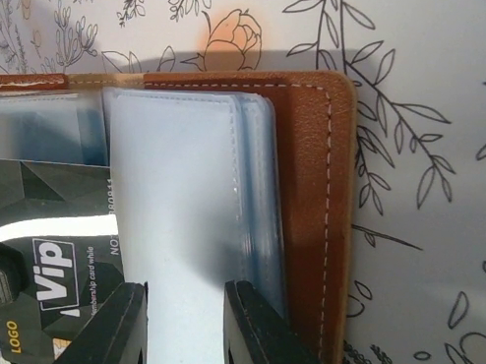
the card holder at (310, 96) gripper-relative location: Right by 2.2cm, up by 4.8cm, forward by 0.4cm.
